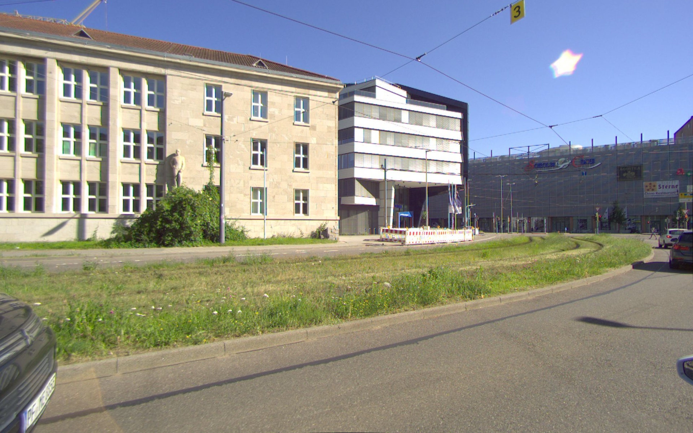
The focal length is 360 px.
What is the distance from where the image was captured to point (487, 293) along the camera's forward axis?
6991mm

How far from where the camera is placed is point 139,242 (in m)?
19.2

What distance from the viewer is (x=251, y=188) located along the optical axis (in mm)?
26994

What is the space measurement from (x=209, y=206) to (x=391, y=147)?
38.3 metres

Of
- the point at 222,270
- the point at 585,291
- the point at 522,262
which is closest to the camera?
the point at 585,291

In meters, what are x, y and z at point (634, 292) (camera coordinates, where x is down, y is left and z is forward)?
(1.52, -6.21, 7.73)

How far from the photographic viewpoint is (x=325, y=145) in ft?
93.9

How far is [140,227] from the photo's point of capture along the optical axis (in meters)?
19.2

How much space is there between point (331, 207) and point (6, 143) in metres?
22.1

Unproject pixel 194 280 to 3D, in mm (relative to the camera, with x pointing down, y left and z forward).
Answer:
(1376, 3607, 8265)

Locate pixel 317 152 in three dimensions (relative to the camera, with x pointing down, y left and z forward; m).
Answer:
(-5.15, 2.57, 28.33)

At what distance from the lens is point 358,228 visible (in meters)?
56.0

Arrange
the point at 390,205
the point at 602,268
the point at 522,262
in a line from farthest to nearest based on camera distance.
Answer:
1. the point at 390,205
2. the point at 522,262
3. the point at 602,268

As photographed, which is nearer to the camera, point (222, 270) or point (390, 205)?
point (222, 270)

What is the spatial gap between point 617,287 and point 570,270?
159cm

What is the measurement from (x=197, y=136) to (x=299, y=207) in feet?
28.6

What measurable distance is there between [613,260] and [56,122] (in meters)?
30.2

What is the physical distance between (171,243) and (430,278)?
17412mm

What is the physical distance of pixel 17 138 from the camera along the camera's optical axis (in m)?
21.6

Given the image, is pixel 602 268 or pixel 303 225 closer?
pixel 602 268

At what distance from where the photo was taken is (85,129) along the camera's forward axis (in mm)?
22992

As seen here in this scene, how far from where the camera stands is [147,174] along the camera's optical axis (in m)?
24.1

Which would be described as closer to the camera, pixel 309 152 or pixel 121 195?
pixel 121 195
